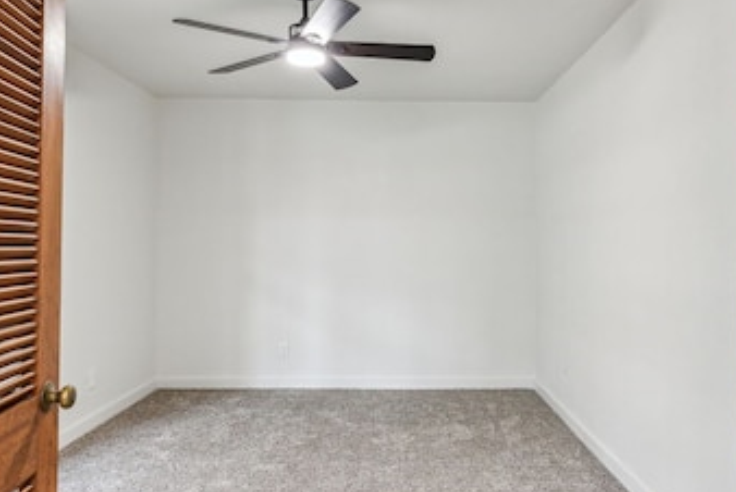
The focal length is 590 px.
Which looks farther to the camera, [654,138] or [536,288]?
[536,288]

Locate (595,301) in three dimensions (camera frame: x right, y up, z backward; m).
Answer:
(1.43, -0.35, -3.60)

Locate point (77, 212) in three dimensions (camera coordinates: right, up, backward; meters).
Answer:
(-1.84, 0.21, -3.99)

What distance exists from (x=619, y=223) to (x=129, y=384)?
12.3 feet

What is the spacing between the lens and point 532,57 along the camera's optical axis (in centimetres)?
387

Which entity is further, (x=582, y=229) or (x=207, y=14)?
(x=582, y=229)

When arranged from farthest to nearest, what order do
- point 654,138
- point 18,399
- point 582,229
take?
point 582,229 → point 654,138 → point 18,399

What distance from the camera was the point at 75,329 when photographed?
396cm

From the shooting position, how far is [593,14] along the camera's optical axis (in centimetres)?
311

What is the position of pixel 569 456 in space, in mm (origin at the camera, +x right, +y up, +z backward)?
(1214, -1256, -3440)

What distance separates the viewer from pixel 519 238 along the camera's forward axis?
510cm

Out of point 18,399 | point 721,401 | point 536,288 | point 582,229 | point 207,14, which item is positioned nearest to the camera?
point 18,399

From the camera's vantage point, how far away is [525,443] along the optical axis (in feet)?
12.1

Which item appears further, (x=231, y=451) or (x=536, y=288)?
(x=536, y=288)

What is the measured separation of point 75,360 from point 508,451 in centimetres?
279

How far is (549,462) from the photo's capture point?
335 centimetres

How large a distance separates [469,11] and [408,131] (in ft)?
6.72

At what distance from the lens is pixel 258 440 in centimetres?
386

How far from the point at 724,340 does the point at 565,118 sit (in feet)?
8.28

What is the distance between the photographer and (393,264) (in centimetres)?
517

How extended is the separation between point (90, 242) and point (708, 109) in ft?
12.3

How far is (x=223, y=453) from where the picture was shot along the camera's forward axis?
363 cm

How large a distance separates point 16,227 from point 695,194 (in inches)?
90.5
